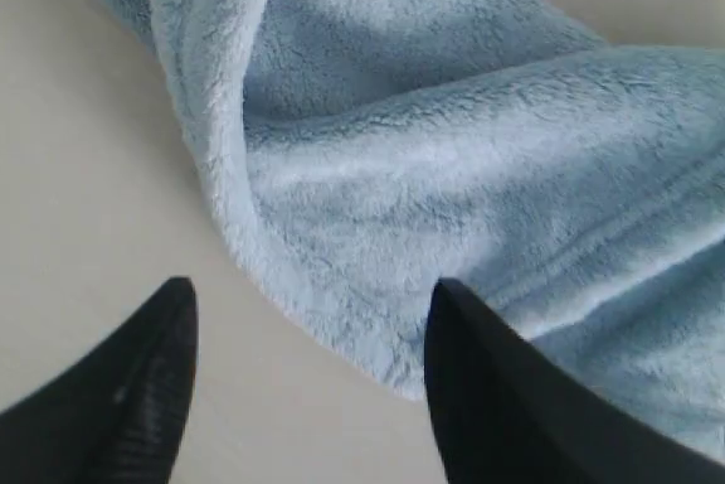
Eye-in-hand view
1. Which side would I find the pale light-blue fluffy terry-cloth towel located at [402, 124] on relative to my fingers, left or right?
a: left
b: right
b
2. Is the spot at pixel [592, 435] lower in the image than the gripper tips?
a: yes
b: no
a
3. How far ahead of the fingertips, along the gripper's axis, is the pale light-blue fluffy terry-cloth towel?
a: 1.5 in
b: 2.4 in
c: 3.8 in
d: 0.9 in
c
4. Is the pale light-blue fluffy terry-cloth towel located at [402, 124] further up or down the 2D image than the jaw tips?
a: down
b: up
b
